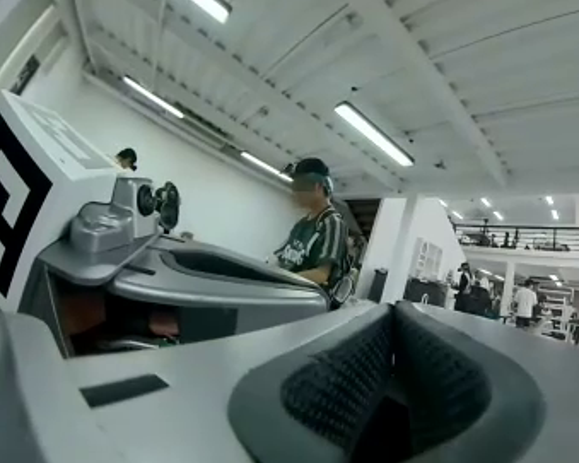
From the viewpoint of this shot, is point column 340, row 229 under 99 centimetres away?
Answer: No
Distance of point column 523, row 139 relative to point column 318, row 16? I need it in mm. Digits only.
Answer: 2795
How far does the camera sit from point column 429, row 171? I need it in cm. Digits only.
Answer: 390.3
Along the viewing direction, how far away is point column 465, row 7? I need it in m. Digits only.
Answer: 1.130
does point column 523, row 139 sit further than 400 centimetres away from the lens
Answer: No
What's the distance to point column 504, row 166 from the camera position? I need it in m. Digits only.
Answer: 2.790
